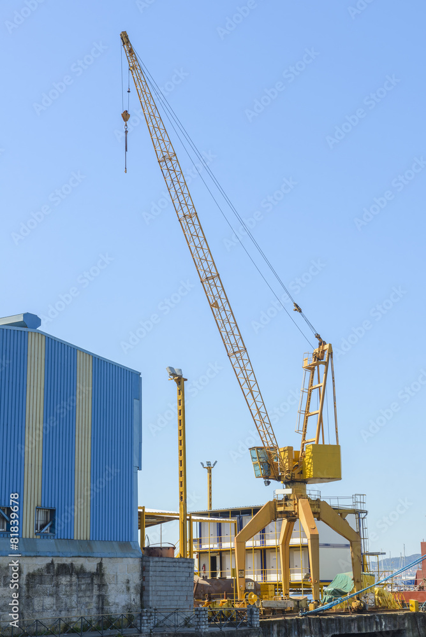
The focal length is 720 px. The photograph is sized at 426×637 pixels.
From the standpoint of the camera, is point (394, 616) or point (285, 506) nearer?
point (394, 616)

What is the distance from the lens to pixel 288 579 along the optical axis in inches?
2212

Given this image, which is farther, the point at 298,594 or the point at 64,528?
the point at 298,594

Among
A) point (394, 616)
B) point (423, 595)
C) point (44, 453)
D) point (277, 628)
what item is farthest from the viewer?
point (423, 595)

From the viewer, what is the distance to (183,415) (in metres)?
45.3

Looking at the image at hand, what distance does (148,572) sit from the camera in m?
34.7

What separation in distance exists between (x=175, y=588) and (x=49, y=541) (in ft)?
25.5

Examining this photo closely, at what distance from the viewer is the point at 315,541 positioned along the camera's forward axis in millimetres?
54344

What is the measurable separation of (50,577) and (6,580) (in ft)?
7.19

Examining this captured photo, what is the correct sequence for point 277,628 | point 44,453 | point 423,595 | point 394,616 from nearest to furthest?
point 44,453 < point 277,628 < point 394,616 < point 423,595

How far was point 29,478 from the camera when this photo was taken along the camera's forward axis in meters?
31.0

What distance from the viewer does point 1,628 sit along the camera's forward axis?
2839 cm

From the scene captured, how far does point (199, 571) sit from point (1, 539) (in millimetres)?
39469

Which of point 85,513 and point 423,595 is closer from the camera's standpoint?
point 85,513

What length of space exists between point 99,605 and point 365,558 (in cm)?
4056

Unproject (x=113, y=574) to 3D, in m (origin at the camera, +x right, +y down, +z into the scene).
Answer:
(-4.59, 11.81, 33.19)

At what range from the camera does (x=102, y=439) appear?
34.8m

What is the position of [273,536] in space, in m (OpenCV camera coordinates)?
(5.55, 20.05, 66.44)

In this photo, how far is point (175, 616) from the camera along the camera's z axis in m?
34.7

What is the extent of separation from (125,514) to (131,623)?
4.95 metres

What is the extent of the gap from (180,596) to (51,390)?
40.2ft

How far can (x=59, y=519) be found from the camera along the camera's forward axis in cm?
3178

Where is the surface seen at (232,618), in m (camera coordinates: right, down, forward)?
(1.03, 15.93, 38.31)
